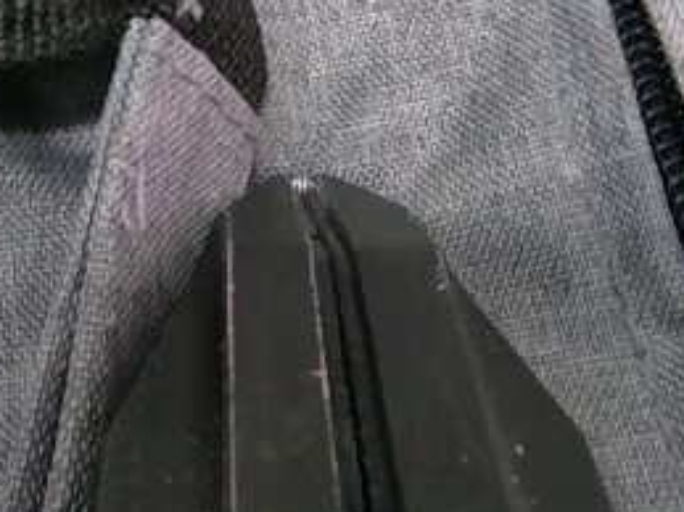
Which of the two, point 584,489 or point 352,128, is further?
point 352,128

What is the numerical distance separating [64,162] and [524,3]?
4.8 centimetres

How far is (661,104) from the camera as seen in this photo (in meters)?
0.10

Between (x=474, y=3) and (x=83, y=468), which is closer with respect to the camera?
(x=83, y=468)

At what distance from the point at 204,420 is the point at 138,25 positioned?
3.7 centimetres

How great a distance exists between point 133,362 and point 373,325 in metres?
0.02

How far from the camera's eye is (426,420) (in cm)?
6.7

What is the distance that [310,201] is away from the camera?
0.278 ft

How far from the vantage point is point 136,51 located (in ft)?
0.28

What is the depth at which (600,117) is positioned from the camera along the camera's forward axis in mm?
100

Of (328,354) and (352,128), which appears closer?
(328,354)

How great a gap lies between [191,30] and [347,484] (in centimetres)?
4.5

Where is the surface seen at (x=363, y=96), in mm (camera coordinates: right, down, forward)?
(2, -16, 102)

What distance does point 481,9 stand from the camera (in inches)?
4.07

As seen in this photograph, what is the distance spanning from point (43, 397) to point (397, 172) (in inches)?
1.57

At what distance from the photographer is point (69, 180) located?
100 mm

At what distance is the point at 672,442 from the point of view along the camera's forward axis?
0.09 meters

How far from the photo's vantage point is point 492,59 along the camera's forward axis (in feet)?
0.34

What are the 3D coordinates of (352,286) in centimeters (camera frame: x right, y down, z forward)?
(0.1, 0.2, 7.6)

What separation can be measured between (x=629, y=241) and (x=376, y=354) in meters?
0.04

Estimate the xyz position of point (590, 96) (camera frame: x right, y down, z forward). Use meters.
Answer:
(0.023, -0.015, 0.101)
